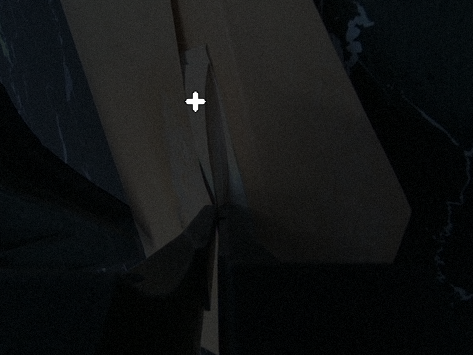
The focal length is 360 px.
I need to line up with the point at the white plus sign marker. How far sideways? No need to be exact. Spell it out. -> left by seven millimetres
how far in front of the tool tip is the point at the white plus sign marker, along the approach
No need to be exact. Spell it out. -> twenty-four millimetres
